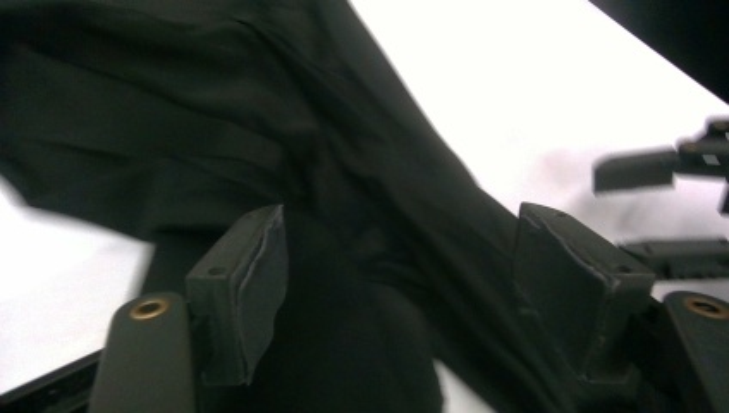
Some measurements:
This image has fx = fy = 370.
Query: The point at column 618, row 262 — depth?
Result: 6.9 centimeters
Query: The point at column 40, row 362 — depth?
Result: 13.4 centimeters
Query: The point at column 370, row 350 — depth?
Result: 16.0 centimeters
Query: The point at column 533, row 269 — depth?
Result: 9.2 centimeters
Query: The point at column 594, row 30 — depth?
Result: 38.5 centimeters
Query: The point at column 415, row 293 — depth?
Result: 18.1 centimeters
